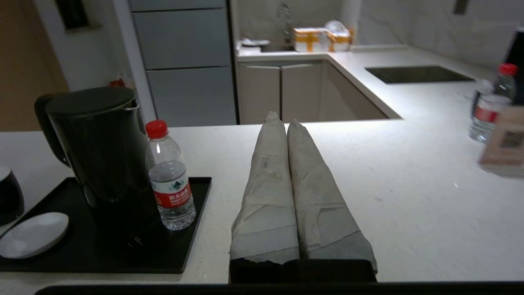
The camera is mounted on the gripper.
Would you mind estimating how wide the bottle at pixel [164, 162] is?
A) 0.03 m B) 0.06 m
B
What's the depth to the bottle at pixel [164, 162]?
A) 1.72 m B) 0.43 m C) 0.22 m D) 0.86 m
B
Please give distance of the black kettle tray at pixel [79, 255] from the red cap at pixel [157, 126].
A) 0.27 m B) 0.14 m C) 0.54 m
A
